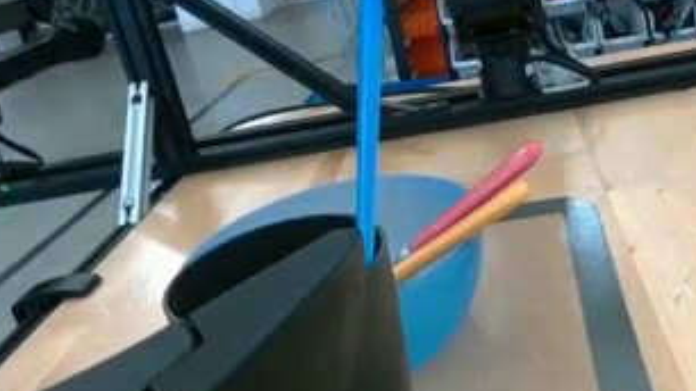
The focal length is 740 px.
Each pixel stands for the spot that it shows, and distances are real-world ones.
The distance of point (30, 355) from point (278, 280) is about 0.503 metres.
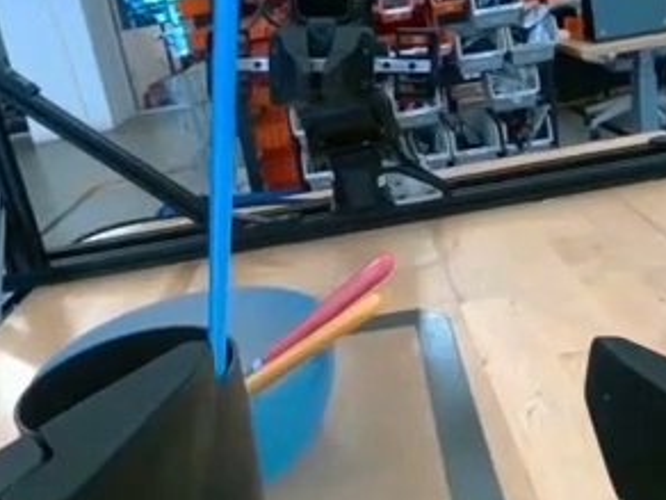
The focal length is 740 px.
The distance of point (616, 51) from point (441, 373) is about 2.020 metres.
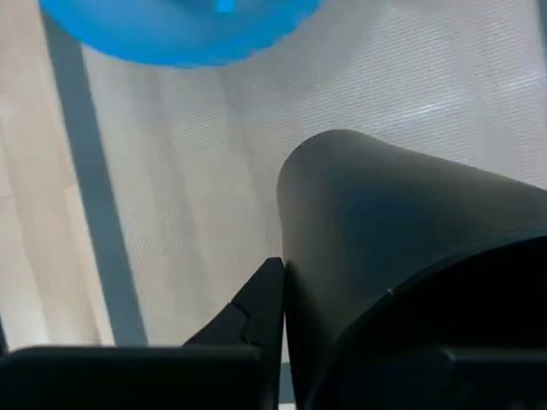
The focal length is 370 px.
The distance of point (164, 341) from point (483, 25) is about 0.249 metres.
